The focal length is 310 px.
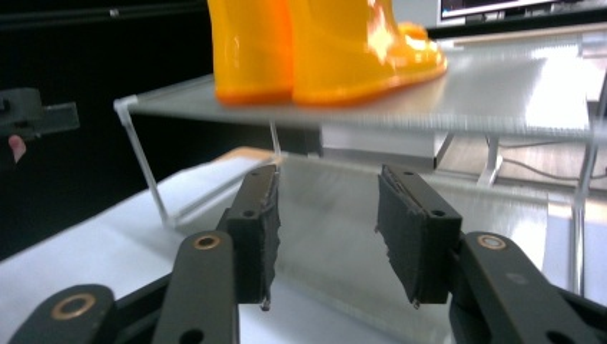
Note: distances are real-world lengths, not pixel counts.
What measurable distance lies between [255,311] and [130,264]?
0.205m

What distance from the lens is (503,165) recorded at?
1.708 m

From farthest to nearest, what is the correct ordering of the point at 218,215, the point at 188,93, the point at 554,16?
the point at 554,16 → the point at 218,215 → the point at 188,93

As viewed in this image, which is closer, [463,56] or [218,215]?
[463,56]

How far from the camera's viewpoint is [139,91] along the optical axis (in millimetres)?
1247

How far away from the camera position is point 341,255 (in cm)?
35.5

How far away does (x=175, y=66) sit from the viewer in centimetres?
135.9

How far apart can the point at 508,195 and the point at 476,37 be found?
28.05 inches

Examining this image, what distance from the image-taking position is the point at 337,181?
0.506 meters

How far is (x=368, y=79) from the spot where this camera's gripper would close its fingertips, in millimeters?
145

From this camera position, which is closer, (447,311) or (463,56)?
(447,311)

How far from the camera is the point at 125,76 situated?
1.193 m

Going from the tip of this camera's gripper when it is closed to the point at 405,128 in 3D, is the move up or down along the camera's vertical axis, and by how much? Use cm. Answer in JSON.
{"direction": "up", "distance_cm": 3.2}

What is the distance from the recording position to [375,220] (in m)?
0.403

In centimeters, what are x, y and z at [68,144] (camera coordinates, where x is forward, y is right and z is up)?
(106.5, -81.0, 9.4)

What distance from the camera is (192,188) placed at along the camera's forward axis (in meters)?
0.577

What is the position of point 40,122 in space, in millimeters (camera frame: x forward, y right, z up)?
(256, -217, 40)

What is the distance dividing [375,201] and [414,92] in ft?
0.743

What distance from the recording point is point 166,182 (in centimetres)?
61.9

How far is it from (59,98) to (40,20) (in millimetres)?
235

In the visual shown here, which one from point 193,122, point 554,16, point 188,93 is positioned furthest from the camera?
point 193,122

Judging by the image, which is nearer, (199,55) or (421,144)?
(199,55)

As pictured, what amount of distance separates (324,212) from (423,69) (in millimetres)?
239

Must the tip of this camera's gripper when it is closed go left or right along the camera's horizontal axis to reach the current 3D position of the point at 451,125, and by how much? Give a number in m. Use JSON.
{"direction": "right", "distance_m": 0.071}

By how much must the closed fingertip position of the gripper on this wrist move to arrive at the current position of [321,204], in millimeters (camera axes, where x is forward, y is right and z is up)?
(342, 18, -41)

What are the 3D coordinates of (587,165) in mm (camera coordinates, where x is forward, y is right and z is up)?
(338, 312, 6)

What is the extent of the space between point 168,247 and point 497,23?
39.68 inches
